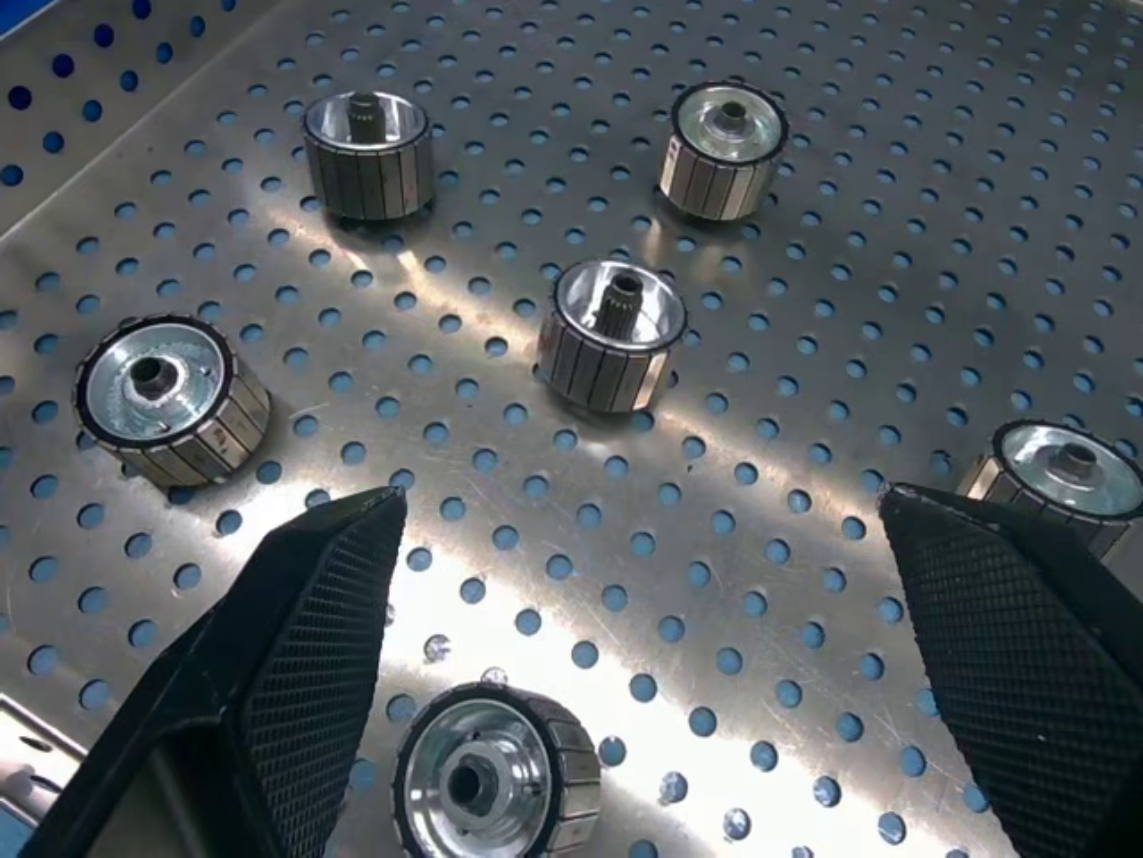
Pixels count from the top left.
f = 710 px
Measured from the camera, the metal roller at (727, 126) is 9in away.
